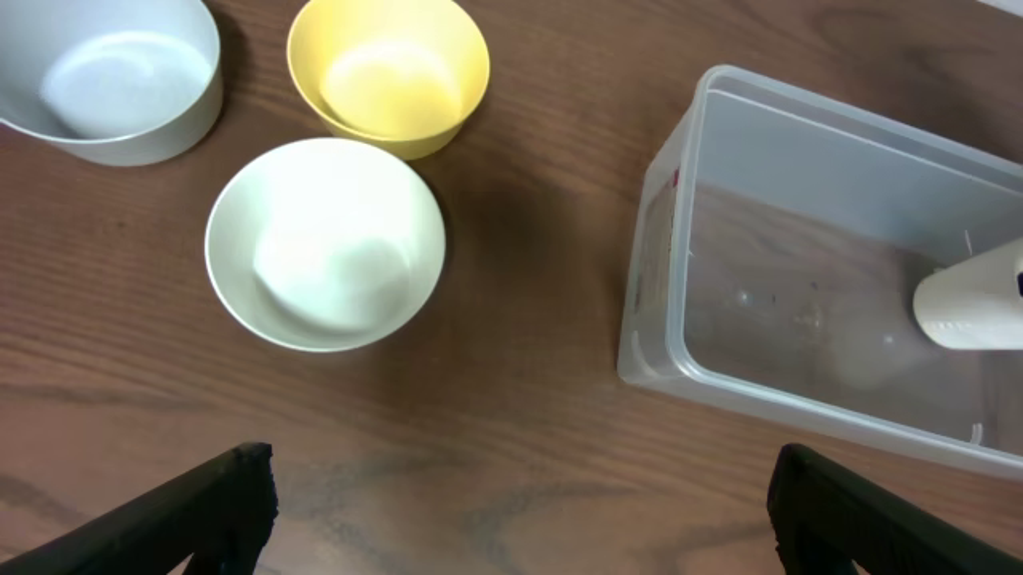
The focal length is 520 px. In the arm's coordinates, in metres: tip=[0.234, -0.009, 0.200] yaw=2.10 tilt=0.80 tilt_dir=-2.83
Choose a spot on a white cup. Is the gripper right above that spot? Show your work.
White cup: pixel (112, 93)
Spot straight below the gripper: (429, 464)
Error right in the picture: about -0.206 m
Error up in the picture: about 0.212 m
Picture right, in the arm's axes = (cos(yaw), sin(yaw)) = (cos(2.10), sin(2.10)) = (-0.505, 0.863)
Picture up, in the arm's axes = (-sin(yaw), cos(yaw)) = (-0.863, -0.505)
Move = error right * picture right + error up * picture up = -0.206 * (-0.505, 0.863) + 0.212 * (-0.863, -0.505) = (-0.079, -0.285) m
Goal = tip + move = (0.234, -0.009) + (-0.079, -0.285) = (0.155, -0.294) m
Length of the move = sqrt((-0.079)^2 + (-0.285)^2) = 0.296 m
Lined up (within 0.02 m)? 0.296 >= 0.02, so no
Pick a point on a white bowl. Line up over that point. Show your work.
White bowl: pixel (325, 229)
Spot straight below the gripper: (429, 464)
Error right in the picture: about -0.071 m
Error up in the picture: about 0.133 m
Picture right, in the arm's axes = (cos(yaw), sin(yaw)) = (cos(2.10), sin(2.10)) = (-0.505, 0.863)
Picture up, in the arm's axes = (-sin(yaw), cos(yaw)) = (-0.863, -0.505)
Move = error right * picture right + error up * picture up = -0.071 * (-0.505, 0.863) + 0.133 * (-0.863, -0.505) = (-0.079, -0.128) m
Goal = tip + move = (0.234, -0.009) + (-0.079, -0.128) = (0.155, -0.137) m
Length of the move = sqrt((-0.079)^2 + (-0.128)^2) = 0.150 m
Lined up to begin with (within 0.02 m)? 0.150 >= 0.02, so no
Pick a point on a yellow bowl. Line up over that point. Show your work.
Yellow bowl: pixel (389, 58)
Spot straight below the gripper: (429, 464)
Error right in the picture: about -0.044 m
Error up in the picture: about 0.267 m
Picture right, in the arm's axes = (cos(yaw), sin(yaw)) = (cos(2.10), sin(2.10)) = (-0.505, 0.863)
Picture up, in the arm's axes = (-sin(yaw), cos(yaw)) = (-0.863, -0.505)
Move = error right * picture right + error up * picture up = -0.044 * (-0.505, 0.863) + 0.267 * (-0.863, -0.505) = (-0.208, -0.173) m
Goal = tip + move = (0.234, -0.009) + (-0.208, -0.173) = (0.026, -0.182) m
Length of the move = sqrt((-0.208)^2 + (-0.173)^2) = 0.271 m
Lined up to begin with (within 0.02 m)? 0.271 >= 0.02, so no
